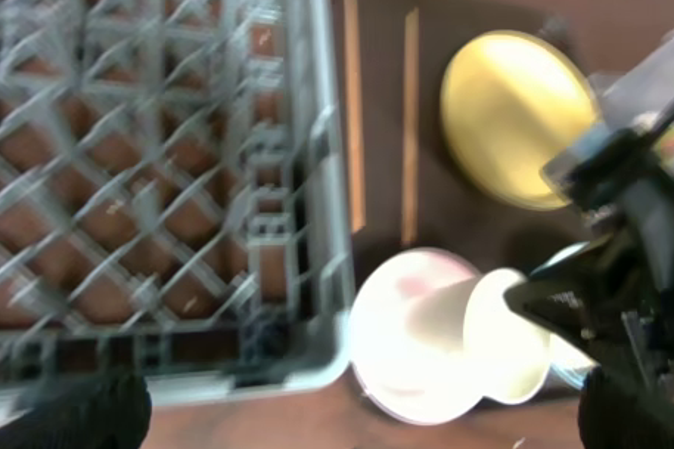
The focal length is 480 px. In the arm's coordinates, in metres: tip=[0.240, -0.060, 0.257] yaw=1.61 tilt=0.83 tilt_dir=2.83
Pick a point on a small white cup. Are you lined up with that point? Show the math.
Small white cup: pixel (499, 344)
Where the gripper would land if lowered straight down: (240, 382)
Gap right in the image ≈ 0.143 m
Gap up in the image ≈ 0.021 m
Image right, in the arm's axes = (cos(yaw), sin(yaw)) = (cos(1.61), sin(1.61)) = (-0.039, 0.999)
Image up, in the arm's axes = (-sin(yaw), cos(yaw)) = (-0.999, -0.039)
Move = gap right · image right + gap up · image up = 0.143 · (-0.039, 0.999) + 0.021 · (-0.999, -0.039) = (-0.027, 0.142) m
Goal = tip + move = (0.240, -0.060) + (-0.027, 0.142) = (0.213, 0.082) m
Distance to move = √((-0.027)² + 0.142²) = 0.145 m
Lined up (within 0.02 m)? 0.145 ≥ 0.02, so no
